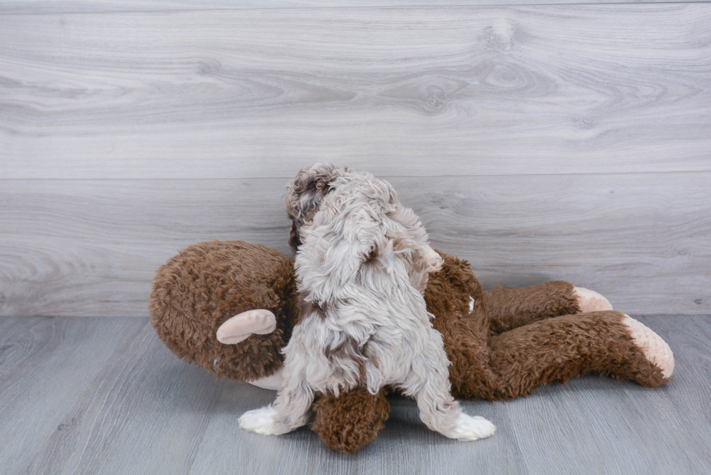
The estimated length of the brown stuffed animal is 64.6 cm.
Seen from the camera, the puppy lies at a depth of 76.5 cm.
In this image, the depth of the brown stuffed animal is roughly 90.0 cm.
The width of the puppy is 13.7 cm.
Edge to edge, the brown stuffed animal spans 24.7 cm.
The distance from the brown stuffed animal at (x=457, y=302) to the puppy at (x=361, y=305) is 18.3 cm.
